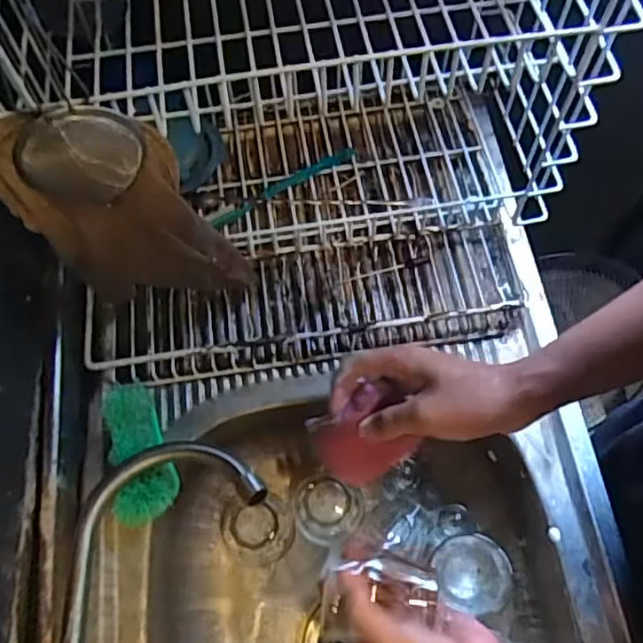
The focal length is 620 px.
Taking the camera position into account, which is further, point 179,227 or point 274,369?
point 274,369

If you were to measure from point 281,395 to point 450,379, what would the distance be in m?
0.230

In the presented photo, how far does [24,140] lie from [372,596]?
417mm

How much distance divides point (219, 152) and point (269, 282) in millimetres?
175

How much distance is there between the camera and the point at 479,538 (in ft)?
2.023

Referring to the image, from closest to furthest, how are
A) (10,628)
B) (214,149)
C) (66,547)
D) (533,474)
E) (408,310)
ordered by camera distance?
(10,628) < (66,547) < (533,474) < (408,310) < (214,149)

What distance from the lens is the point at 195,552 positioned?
673 mm

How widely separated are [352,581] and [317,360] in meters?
0.225

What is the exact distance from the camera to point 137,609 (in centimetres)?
54.5

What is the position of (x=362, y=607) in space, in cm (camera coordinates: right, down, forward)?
(3.0, 21.0, 46.1)

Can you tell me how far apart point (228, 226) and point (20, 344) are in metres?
0.254

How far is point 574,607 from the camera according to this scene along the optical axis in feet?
1.808

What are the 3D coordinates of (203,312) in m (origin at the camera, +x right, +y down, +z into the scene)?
(-0.124, -0.009, 0.650)

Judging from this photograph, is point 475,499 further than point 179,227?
Yes

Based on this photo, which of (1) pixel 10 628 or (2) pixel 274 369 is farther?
(2) pixel 274 369

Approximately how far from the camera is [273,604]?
0.662 metres

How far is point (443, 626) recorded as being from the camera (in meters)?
0.485

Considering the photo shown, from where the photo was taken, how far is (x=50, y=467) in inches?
20.79

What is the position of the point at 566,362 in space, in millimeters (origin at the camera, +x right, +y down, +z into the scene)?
(162, 27, 415)

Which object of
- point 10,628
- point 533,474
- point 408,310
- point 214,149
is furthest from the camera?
point 214,149

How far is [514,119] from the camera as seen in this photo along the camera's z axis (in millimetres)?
705

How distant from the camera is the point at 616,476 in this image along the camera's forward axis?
22.61 inches

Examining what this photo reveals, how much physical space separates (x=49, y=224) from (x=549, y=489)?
49.6cm
